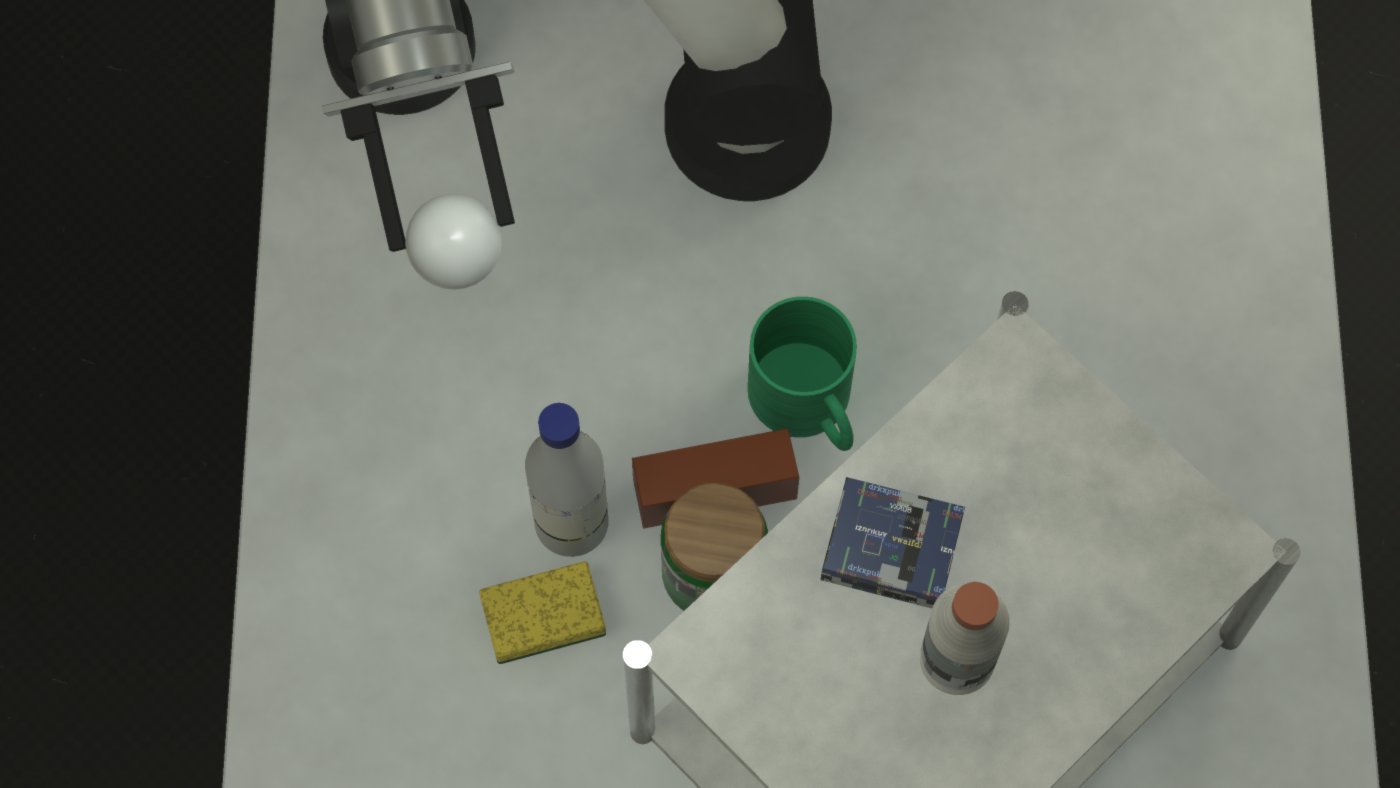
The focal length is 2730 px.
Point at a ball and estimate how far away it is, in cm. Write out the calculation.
Location: (453, 241)
Edge pixels: (420, 207), (487, 275)
Size in the image = √((487 − 420)² + (275 − 207)²) = 95 px
Physical size ≈ 6.6 cm
Depth = focal length × physical size / size in the image = 2730 × 6.6 / 95 = 189.7 cm
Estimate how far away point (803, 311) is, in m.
2.202
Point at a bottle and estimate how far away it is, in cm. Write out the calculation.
Location: (566, 484)
Edge pixels: (527, 483), (604, 476)
Size in the image = √((604 − 527)² + (483 − 476)²) = 77 px
Physical size ≈ 5.8 cm
Depth = focal length × physical size / size in the image = 2730 × 5.8 / 77 = 205.6 cm
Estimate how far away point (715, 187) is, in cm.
230.0
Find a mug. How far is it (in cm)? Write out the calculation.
Location: (803, 369)
Edge pixels: (799, 437), (804, 296)
Size in the image = √((804 − 799)² + (437 − 296)²) = 141 px
Physical size ≈ 11.8 cm
Depth = focal length × physical size / size in the image = 2730 × 11.8 / 141 = 228.5 cm
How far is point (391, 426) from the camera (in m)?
2.243
